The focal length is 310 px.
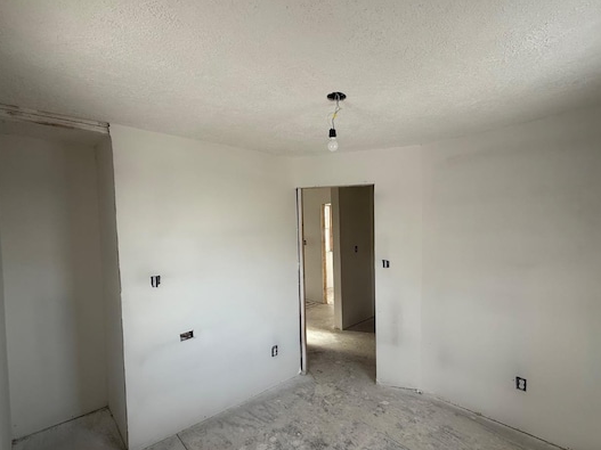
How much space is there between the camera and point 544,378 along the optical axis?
223cm

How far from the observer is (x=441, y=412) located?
8.61ft

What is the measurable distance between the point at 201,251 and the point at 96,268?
3.29 ft

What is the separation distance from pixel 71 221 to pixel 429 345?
336 cm

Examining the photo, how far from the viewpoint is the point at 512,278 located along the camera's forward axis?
2.39 metres

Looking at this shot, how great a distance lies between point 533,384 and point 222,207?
2.81 m

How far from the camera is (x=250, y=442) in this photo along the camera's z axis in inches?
91.7

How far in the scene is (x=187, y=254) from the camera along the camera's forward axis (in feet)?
8.34

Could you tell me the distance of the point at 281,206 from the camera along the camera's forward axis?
326 cm

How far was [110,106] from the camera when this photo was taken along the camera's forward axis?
6.14 ft

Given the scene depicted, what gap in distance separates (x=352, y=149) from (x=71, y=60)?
7.42 ft

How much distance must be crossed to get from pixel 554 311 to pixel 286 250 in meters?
2.28

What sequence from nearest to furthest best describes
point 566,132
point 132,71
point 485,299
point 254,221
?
1. point 132,71
2. point 566,132
3. point 485,299
4. point 254,221

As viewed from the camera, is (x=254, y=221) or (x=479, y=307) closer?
(x=479, y=307)

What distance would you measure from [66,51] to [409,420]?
3.19 meters

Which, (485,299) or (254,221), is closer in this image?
(485,299)

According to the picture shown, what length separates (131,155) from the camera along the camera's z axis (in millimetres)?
2267

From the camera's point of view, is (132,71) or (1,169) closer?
(132,71)

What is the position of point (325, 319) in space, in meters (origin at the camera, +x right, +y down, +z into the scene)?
(0.42, 1.60, 5.24)

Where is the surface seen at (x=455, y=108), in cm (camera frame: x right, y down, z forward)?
(97, -72, 197)

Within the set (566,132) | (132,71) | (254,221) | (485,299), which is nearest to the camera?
(132,71)

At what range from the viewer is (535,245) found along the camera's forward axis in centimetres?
228

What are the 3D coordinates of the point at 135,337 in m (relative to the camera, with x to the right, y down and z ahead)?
(-1.20, 0.82, 2.26)
